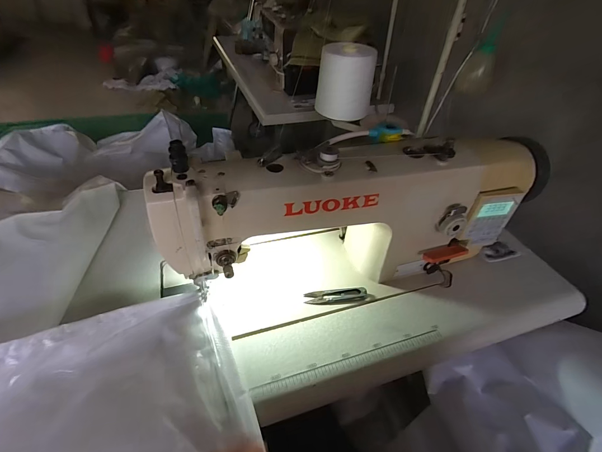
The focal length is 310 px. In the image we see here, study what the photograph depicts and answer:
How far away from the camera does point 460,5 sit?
623 millimetres

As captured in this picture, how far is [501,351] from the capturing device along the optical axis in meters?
0.574

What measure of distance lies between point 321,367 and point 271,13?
4.402 ft

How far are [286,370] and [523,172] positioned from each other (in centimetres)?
47.1

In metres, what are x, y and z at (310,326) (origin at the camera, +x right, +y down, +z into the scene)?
(0.014, 0.151, 0.467)

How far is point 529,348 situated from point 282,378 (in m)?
0.430

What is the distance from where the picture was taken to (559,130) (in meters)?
0.811

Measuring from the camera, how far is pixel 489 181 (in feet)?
1.563

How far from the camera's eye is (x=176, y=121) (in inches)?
67.16

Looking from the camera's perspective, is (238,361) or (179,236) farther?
(238,361)

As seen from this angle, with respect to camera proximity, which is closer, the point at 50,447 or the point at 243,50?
the point at 50,447

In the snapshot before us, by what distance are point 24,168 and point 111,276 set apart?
1.477 meters

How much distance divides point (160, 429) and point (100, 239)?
0.353 metres

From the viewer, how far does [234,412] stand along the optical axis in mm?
373

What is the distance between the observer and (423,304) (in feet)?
1.734

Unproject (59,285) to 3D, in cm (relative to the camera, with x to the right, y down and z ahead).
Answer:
(-34.9, 8.6, 45.1)

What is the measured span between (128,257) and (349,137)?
1.477 ft

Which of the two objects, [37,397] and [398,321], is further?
[398,321]

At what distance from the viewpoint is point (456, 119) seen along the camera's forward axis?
111.5 centimetres

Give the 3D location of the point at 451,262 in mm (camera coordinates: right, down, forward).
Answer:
(278, 68, 578)

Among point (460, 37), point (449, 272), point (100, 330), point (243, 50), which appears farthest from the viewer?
point (243, 50)

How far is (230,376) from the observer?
39.8 cm

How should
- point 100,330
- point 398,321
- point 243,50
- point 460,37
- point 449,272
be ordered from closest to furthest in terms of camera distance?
point 100,330 → point 398,321 → point 449,272 → point 460,37 → point 243,50
